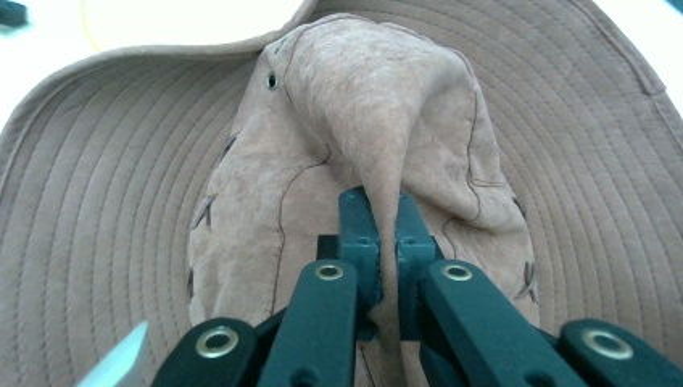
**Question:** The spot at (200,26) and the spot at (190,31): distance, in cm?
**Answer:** 1.0 centimeters.

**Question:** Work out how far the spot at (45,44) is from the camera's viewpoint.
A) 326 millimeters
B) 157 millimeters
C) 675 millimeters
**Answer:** A

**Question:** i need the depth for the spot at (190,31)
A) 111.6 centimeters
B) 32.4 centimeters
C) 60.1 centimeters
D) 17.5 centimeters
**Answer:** B

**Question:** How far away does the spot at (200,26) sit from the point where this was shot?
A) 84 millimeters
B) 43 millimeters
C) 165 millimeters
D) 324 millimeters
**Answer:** D

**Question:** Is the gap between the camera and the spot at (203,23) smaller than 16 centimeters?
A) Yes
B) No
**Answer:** B

